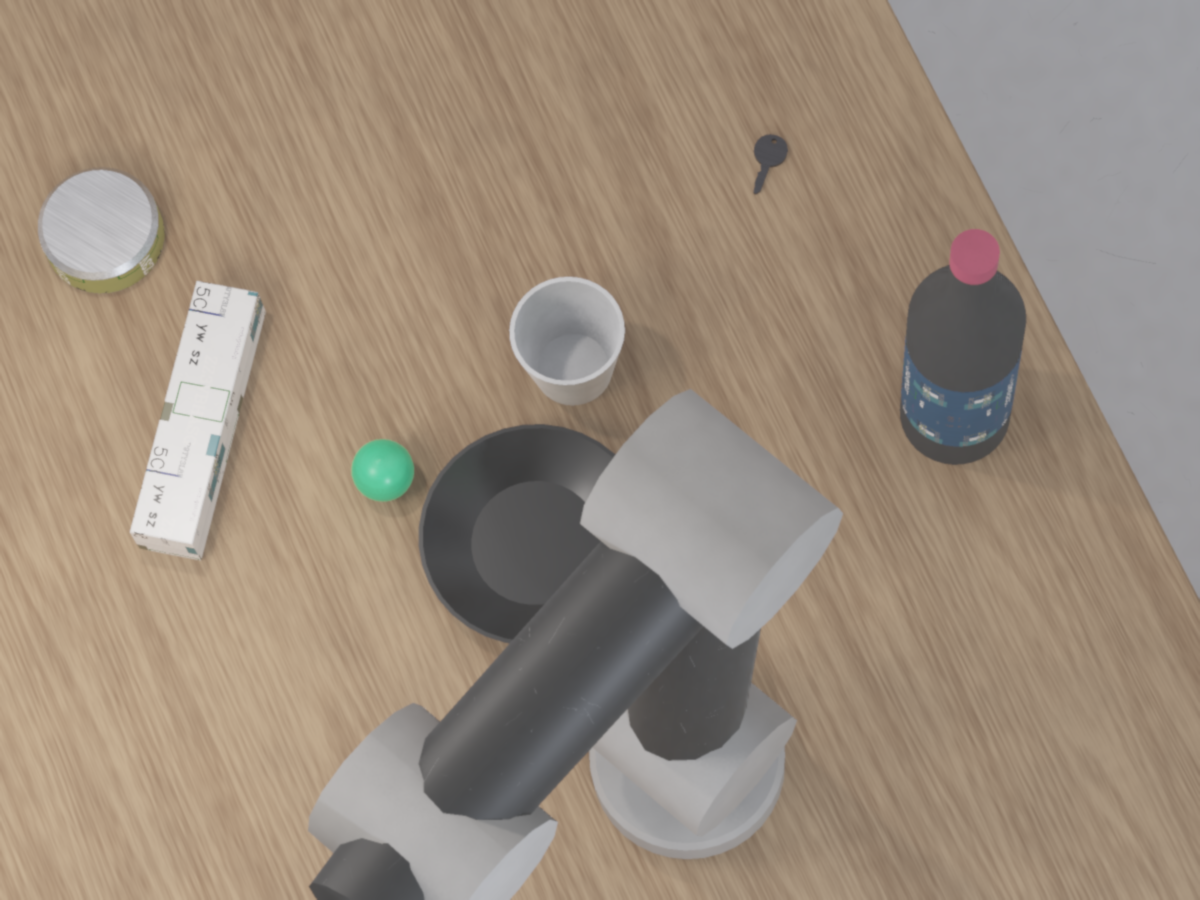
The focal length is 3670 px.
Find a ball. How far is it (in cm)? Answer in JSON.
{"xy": [382, 470], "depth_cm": 248.6}
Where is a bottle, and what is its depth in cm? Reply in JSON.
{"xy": [962, 354], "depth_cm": 232.2}
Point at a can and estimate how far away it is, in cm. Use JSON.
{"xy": [101, 230], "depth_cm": 256.0}
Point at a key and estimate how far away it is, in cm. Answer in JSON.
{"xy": [768, 157], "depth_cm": 258.6}
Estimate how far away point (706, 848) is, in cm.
240.4
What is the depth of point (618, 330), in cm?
248.1
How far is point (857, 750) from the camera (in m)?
2.451
